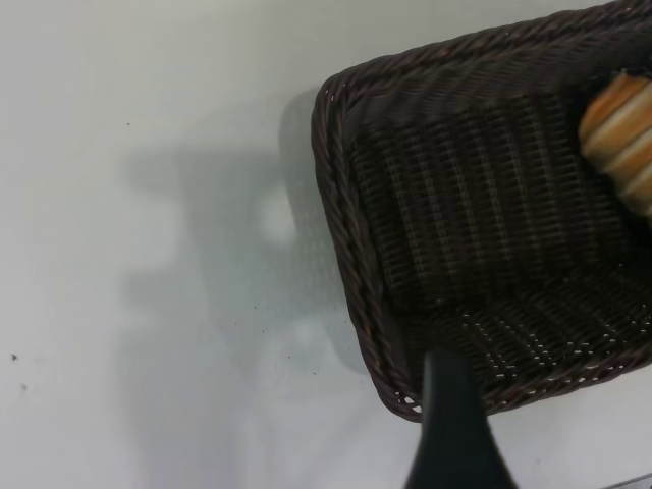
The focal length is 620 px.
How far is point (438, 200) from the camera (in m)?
0.434
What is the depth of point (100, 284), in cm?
41.1
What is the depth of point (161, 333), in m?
0.419
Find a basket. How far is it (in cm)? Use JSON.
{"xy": [485, 247], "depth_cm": 44.1}
